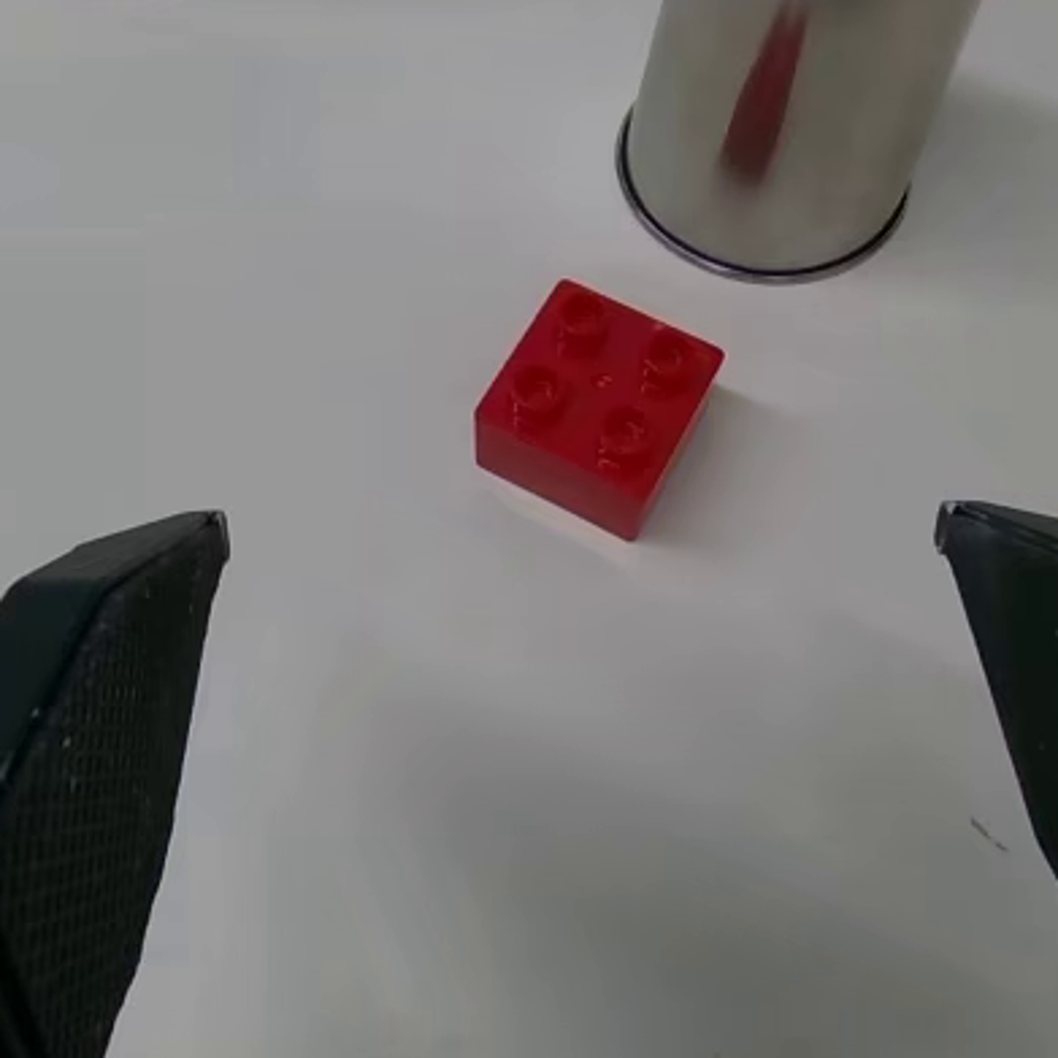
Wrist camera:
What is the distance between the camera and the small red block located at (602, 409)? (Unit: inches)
Around 6.9 in.
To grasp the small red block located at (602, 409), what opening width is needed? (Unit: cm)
Around 3.2 cm.
